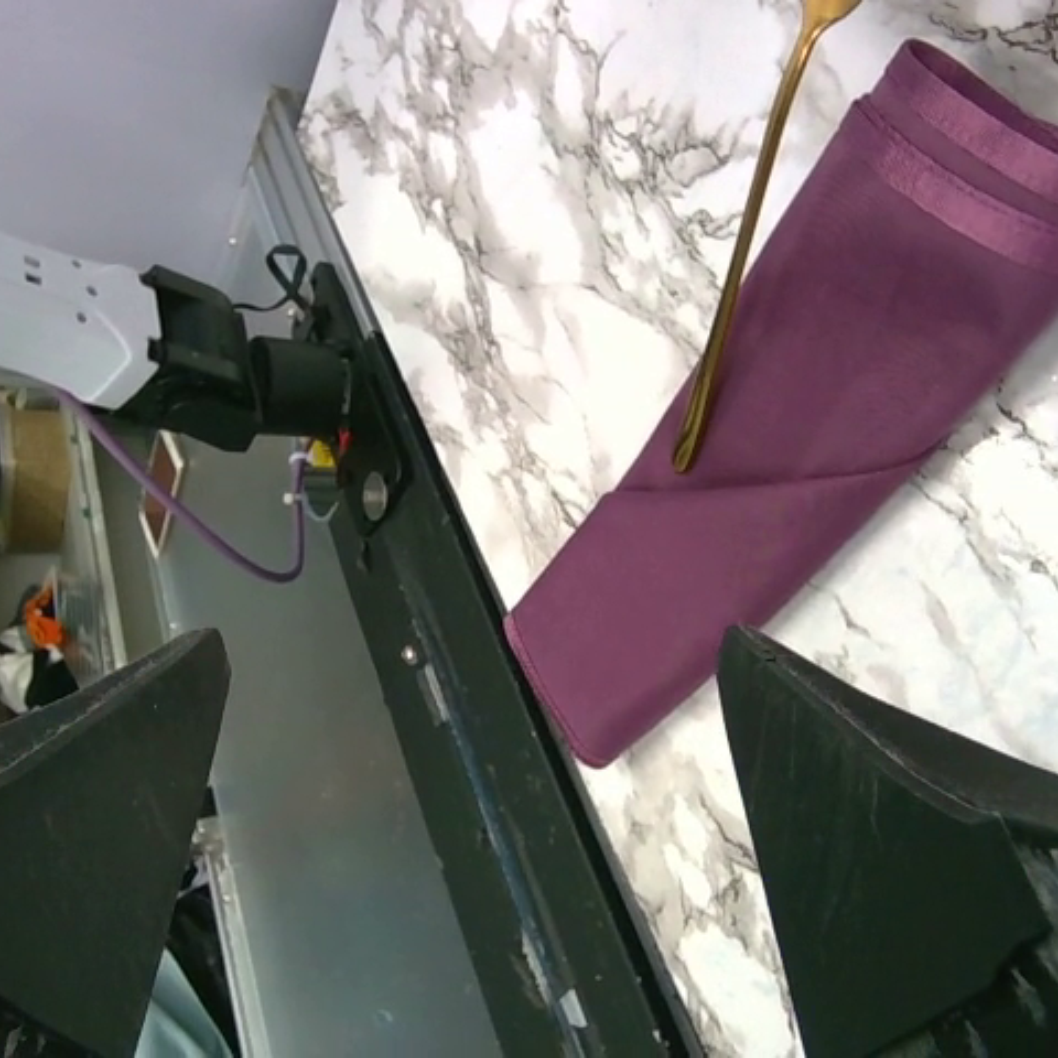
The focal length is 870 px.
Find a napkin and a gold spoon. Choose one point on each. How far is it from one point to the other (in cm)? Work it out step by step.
Napkin: pixel (951, 219), depth ≈ 21.6 cm
Gold spoon: pixel (702, 397), depth ≈ 30.5 cm
Gap across the image ≈ 5.3 cm
Depth gap = 30.5 − 21.6 = 8.9 cm
Distance = √(gap across the image² + depth gap²) = √(5.3² + 8.9²) = 10.4 cm
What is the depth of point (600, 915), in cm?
38.4
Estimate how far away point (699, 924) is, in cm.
33.4
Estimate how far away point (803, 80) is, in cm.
29.0
